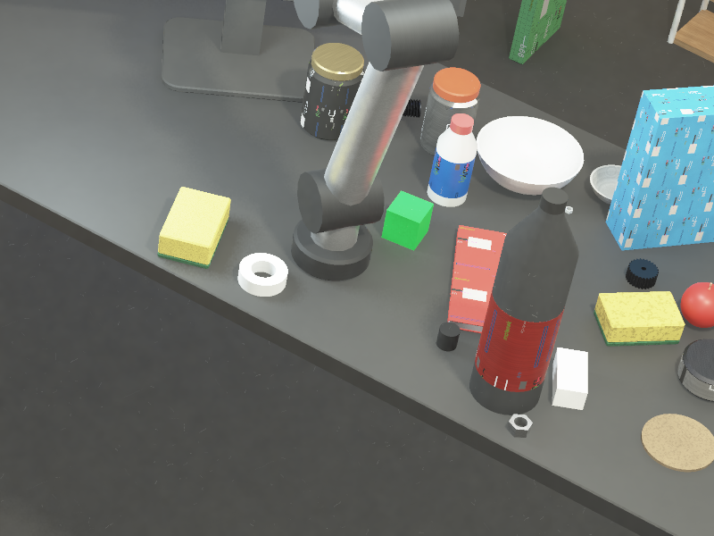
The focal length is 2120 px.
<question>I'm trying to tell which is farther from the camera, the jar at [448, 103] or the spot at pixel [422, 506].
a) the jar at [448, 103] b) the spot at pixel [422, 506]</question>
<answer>b</answer>
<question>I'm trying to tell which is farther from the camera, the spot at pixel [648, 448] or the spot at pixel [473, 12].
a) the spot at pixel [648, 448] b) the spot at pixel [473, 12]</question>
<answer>b</answer>
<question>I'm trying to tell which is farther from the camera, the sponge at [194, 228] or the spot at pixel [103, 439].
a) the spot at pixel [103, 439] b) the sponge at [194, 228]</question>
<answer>a</answer>
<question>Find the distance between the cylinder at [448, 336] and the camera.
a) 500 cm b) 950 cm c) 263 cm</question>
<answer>c</answer>
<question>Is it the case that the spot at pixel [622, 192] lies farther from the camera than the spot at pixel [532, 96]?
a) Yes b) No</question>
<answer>b</answer>
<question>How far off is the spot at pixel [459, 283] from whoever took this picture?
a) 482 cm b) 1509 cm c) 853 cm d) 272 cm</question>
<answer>d</answer>
